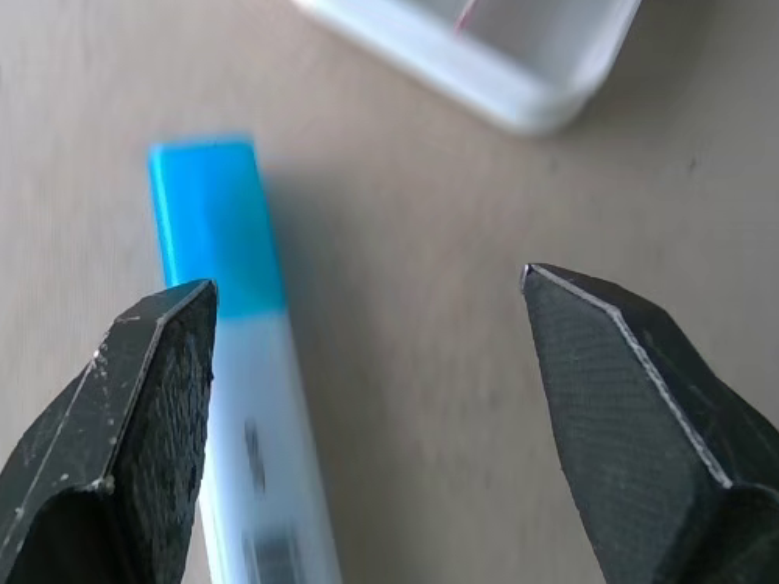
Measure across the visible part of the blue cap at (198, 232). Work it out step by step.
True size ≈ 2.3 cm
Edge pixels: (159, 240), (269, 218)
Apparent size = √((269 - 159)² + (240 - 218)²) = 112 px
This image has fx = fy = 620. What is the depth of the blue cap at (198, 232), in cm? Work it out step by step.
Distance from the camera = focal length · true size / apparent size = 620 · 2.3 / 112 = 12.7 cm
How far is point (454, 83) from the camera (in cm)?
15.4
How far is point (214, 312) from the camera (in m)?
0.107
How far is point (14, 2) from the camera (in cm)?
14.8
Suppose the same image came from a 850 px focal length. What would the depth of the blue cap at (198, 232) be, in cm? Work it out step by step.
Distance from the camera = focal length · true size / apparent size = 850 · 2.3 / 112 = 17.5 cm
